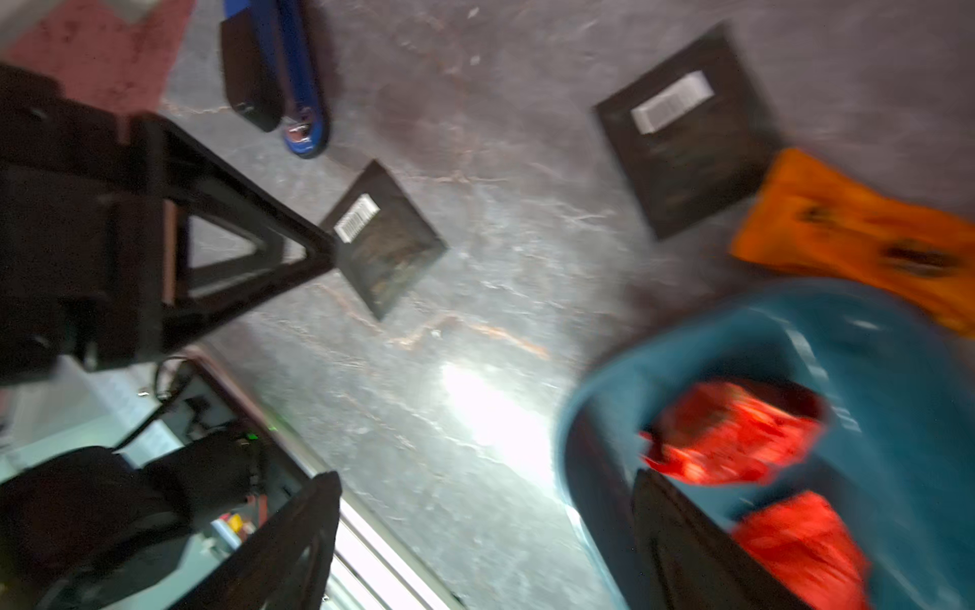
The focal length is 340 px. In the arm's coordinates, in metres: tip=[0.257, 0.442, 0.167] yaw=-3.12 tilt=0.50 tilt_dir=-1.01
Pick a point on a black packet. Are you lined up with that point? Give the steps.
Black packet: pixel (695, 143)
Going straight down, the gripper lands at: (542, 369)
Error right in the image ≈ 0.091 m
Error up in the image ≈ 0.136 m
Image right, in the arm's axes = (cos(yaw), sin(yaw)) = (cos(-3.12), sin(-3.12)) = (-1.000, -0.022)
Image up, in the arm's axes = (-sin(yaw), cos(yaw)) = (0.022, -1.000)
Move = error right * image right + error up * image up = 0.091 * (-1.000, -0.022) + 0.136 * (0.022, -1.000) = (-0.088, -0.138) m
New position = tip + move = (0.257, 0.442) + (-0.088, -0.138) = (0.169, 0.304) m
Length of the move = sqrt((-0.088)^2 + (-0.138)^2) = 0.164 m
Lined up (within 0.02 m)? 0.164 >= 0.02, so no
